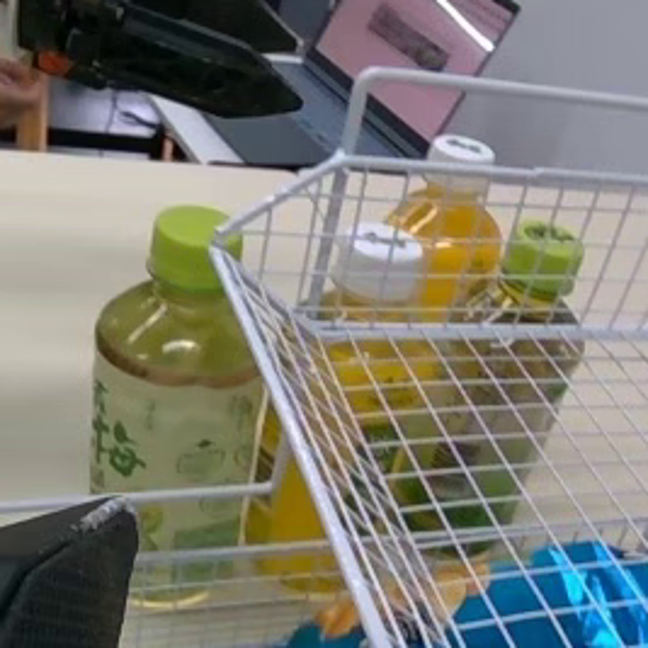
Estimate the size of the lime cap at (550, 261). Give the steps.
True size ≈ 2.9 cm
Endpoints: (505, 246), (578, 270)
Apparent size = √((578 - 505)² + (270 - 246)²) = 77 px
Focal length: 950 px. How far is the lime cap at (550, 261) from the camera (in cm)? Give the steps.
Distance = focal length × true size / apparent size = 950 × 2.9 / 77 = 35.8 cm
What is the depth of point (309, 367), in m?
0.243
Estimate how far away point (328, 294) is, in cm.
32.1
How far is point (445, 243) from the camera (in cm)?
34.5
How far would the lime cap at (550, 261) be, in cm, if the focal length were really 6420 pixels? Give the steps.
Distance = focal length × true size / apparent size = 6420 × 2.9 / 77 = 241.8 cm
